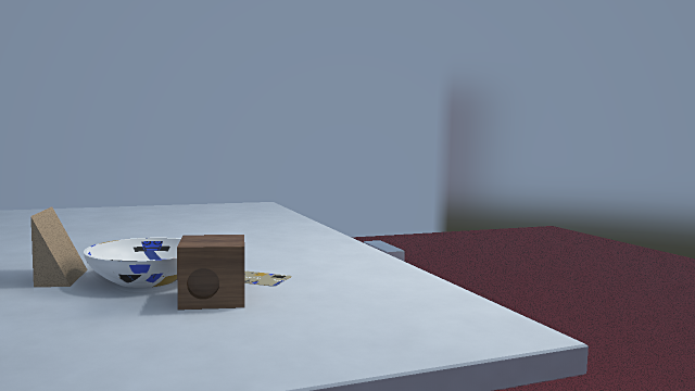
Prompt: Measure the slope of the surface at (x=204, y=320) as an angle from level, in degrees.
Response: 0 degrees.

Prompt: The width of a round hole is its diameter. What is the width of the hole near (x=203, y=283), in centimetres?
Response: 3.4 cm.

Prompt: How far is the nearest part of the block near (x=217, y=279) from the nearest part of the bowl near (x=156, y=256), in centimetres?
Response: 0.5 cm.

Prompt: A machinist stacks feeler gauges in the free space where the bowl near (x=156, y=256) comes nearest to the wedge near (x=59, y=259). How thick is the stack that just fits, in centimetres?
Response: 2.6 cm.

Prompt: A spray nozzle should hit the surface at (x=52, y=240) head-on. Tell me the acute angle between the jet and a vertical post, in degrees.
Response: 64 degrees.

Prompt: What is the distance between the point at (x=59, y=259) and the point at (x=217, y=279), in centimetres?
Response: 21.7 cm.

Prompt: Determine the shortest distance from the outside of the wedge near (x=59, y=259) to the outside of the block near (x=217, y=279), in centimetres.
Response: 13.8 cm.

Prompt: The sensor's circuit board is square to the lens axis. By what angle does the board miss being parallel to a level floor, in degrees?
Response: 83 degrees.

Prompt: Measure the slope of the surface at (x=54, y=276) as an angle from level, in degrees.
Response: 90 degrees.

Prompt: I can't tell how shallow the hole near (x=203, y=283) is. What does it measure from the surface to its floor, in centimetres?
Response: 1.1 cm.

